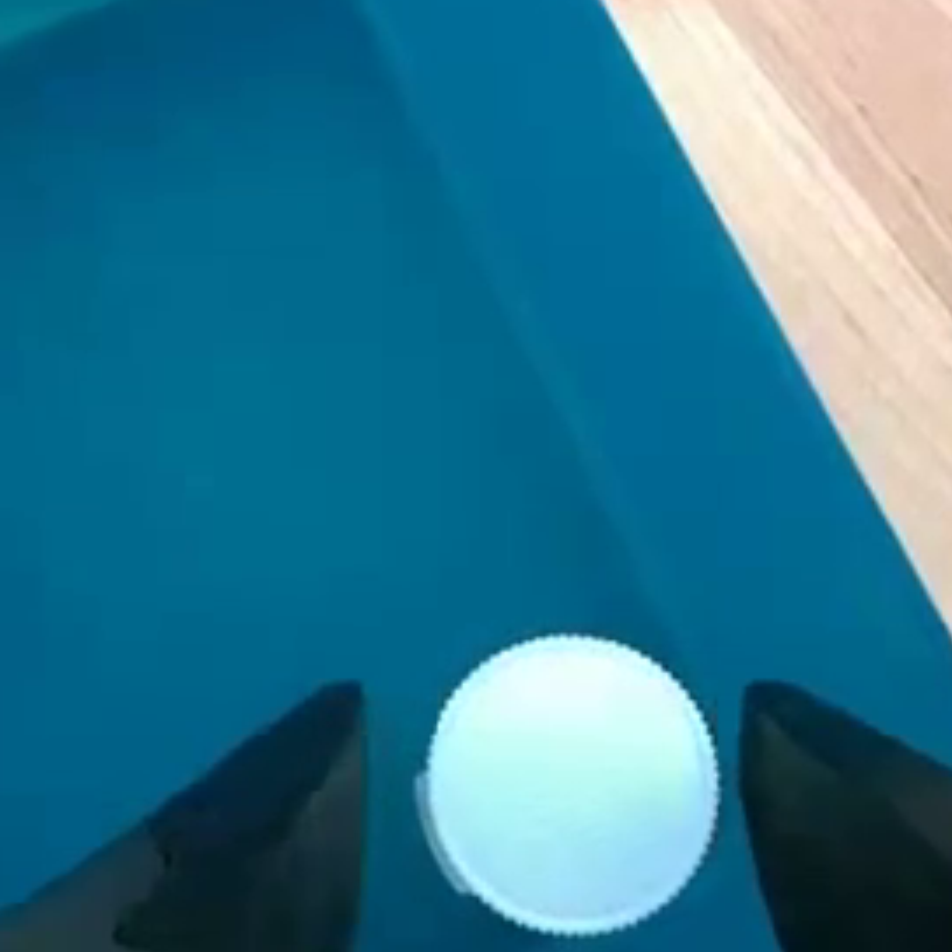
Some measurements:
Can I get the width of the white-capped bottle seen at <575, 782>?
2.6 cm.
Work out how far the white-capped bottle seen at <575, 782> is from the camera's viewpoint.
9.9 cm.
